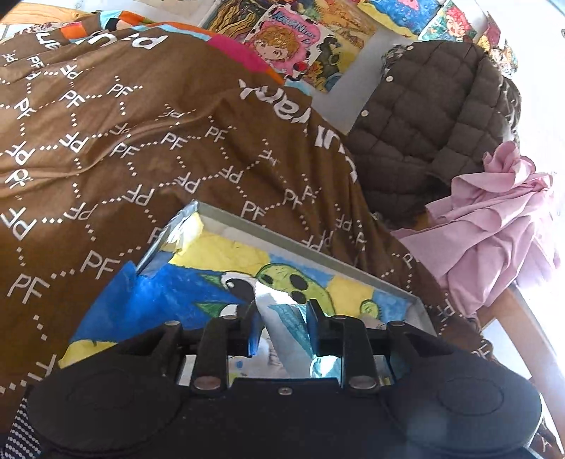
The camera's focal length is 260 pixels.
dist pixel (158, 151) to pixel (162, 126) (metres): 0.04
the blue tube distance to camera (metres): not in view
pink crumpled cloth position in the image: (494, 226)
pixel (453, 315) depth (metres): 0.33
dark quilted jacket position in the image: (431, 117)
